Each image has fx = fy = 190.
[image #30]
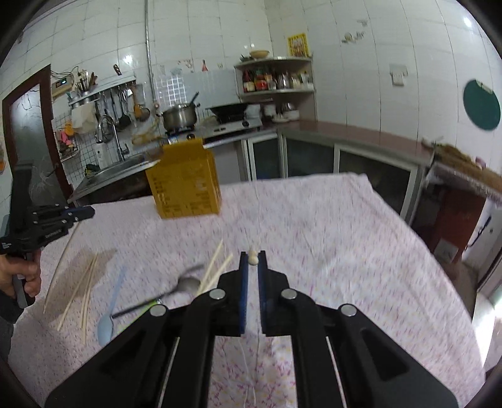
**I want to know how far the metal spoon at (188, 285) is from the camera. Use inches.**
10.5 inches

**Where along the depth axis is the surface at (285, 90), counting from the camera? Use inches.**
57.2 inches

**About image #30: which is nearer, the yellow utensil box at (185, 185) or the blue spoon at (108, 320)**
the blue spoon

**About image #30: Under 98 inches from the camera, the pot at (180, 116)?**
yes

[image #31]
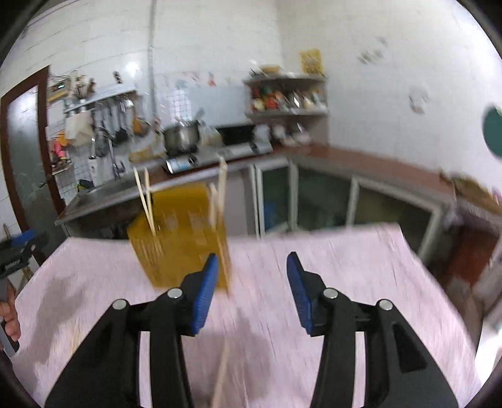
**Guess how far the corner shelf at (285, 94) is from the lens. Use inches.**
62.6 inches

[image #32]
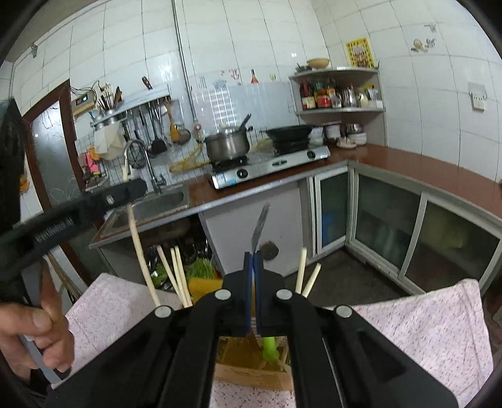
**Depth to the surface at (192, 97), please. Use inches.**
44.1 inches

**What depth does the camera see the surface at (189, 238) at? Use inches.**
52.3 inches

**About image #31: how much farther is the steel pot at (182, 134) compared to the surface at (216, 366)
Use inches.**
33.9 inches

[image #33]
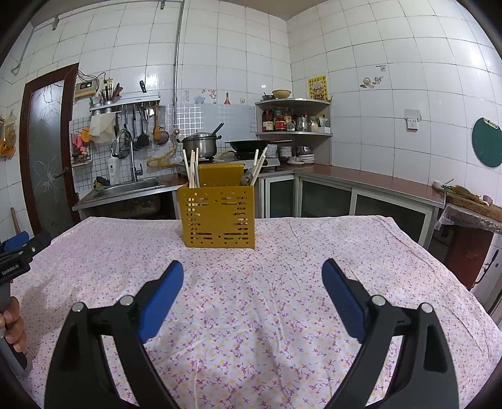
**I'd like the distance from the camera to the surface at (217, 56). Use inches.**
55.3 inches

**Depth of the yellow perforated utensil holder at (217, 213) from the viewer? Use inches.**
14.7 inches

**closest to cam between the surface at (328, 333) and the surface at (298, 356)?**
the surface at (298, 356)

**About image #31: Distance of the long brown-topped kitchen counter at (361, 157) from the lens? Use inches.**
45.5 inches

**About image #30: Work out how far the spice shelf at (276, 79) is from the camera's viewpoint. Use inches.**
61.5 inches

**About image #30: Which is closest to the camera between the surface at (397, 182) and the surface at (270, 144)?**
the surface at (397, 182)

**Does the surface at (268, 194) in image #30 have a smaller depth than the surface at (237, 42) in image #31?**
yes

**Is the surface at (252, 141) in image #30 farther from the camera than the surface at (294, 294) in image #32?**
yes

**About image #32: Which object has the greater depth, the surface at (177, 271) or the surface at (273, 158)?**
the surface at (273, 158)

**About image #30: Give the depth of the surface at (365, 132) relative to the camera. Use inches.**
44.2 inches

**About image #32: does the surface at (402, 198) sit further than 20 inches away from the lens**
yes

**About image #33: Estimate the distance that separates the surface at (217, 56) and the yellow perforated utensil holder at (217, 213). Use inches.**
70.6 inches

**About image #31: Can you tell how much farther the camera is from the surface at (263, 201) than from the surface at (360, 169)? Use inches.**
18.0 inches

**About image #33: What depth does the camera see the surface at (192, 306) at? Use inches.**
9.3 inches

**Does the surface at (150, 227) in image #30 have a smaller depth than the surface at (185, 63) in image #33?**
yes

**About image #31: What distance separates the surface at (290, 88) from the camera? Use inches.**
62.2 inches

